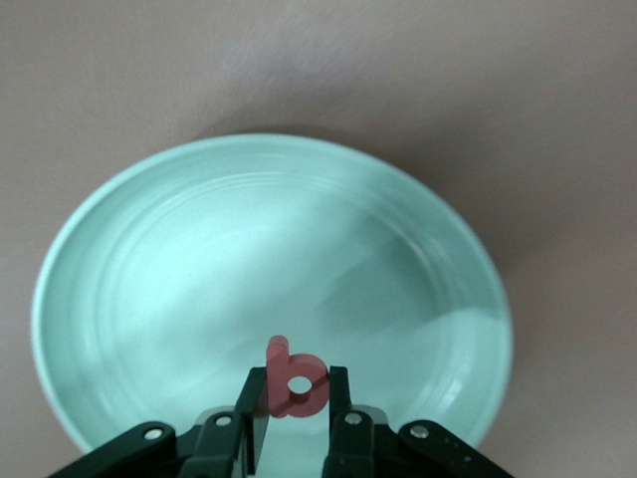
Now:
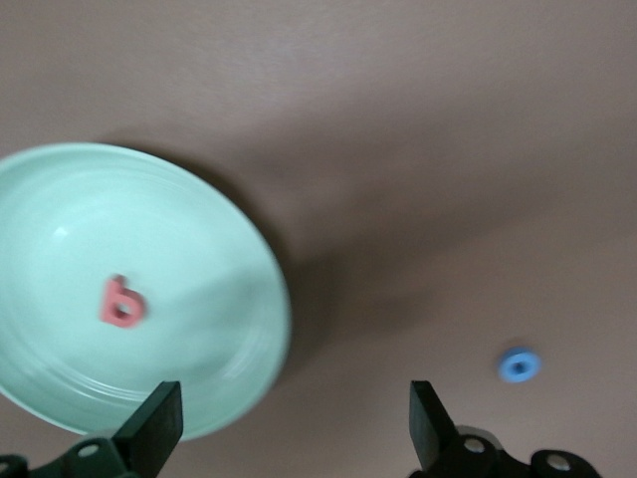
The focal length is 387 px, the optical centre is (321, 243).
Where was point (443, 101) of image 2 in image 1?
out of view
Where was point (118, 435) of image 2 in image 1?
on the gripper
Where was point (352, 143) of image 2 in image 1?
[553, 46]
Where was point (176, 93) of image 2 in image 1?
[289, 41]
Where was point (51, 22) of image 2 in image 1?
out of view
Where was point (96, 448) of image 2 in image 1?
on the gripper
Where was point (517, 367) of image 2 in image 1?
out of view
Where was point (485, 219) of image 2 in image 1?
out of view
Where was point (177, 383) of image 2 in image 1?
on the gripper
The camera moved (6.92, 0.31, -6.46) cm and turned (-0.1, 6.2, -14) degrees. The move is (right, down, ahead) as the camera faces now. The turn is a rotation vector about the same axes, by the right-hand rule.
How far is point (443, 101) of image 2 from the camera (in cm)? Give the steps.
Match in image 1: out of view, so can't triangulate
Depth by eye: about 21.2 cm
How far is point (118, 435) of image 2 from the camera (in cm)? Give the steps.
Match in image 1: it moves with the camera, so can't triangulate
Depth by eye: about 11.5 cm
